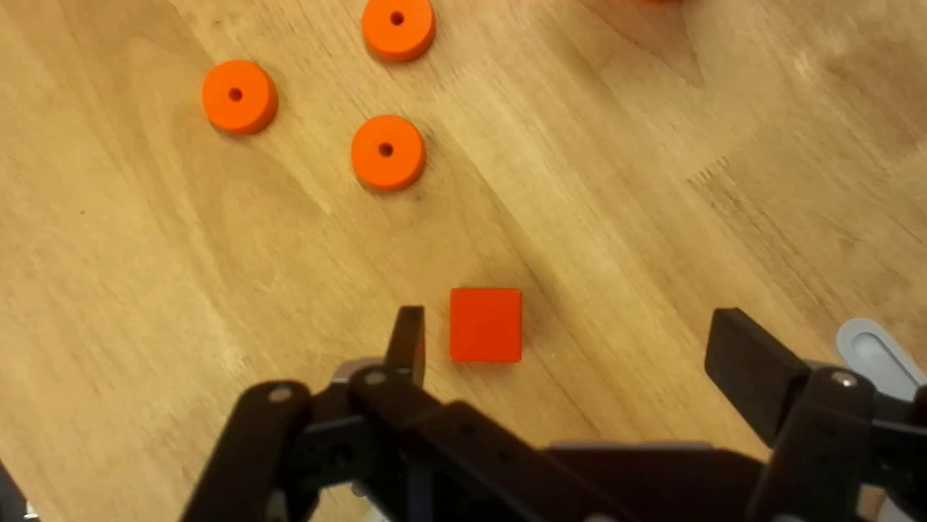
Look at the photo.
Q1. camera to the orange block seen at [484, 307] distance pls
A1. 0.238 m

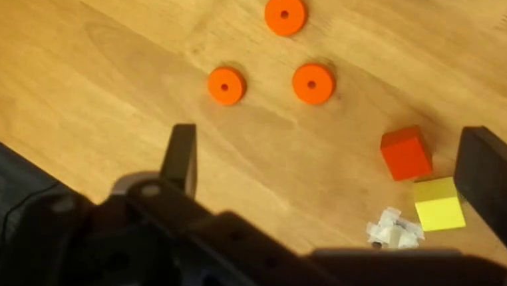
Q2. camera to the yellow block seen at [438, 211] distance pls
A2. 0.405 m

